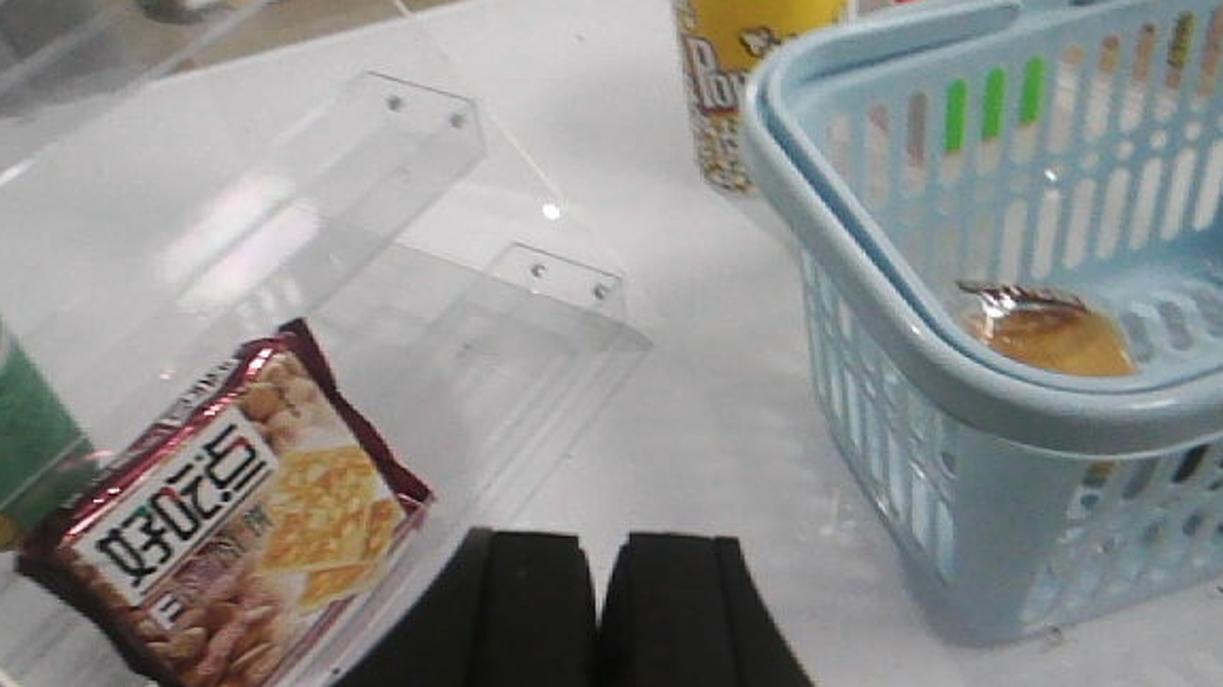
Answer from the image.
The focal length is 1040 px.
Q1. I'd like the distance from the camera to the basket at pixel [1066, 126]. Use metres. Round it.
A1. 0.49 m

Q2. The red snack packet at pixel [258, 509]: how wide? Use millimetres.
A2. 135 mm

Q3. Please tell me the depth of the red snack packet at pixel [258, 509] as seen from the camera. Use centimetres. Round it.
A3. 43 cm

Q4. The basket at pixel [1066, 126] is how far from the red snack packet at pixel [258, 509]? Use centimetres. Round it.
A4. 40 cm

